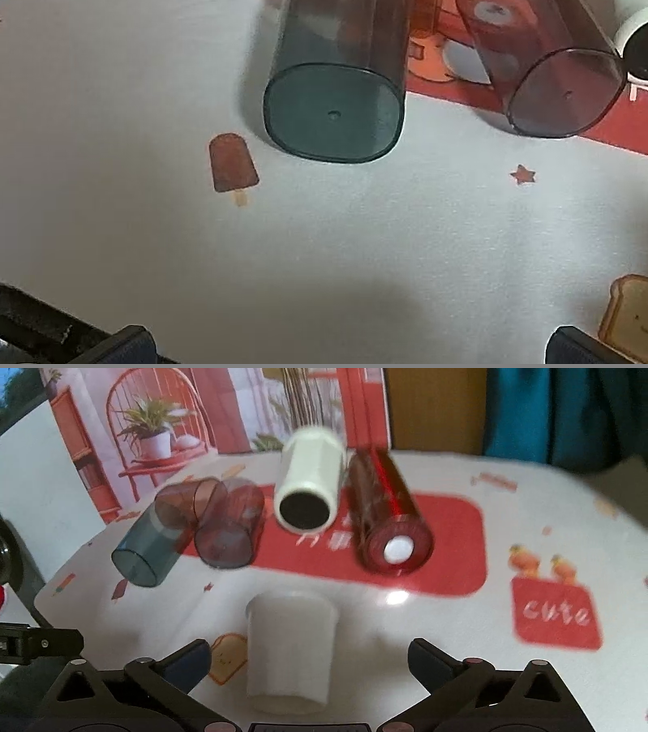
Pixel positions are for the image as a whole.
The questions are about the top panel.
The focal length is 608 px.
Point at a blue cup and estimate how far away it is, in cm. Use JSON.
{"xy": [339, 60], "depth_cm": 24.9}
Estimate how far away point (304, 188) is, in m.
0.279
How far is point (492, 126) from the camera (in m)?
0.315
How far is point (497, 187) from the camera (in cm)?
28.7
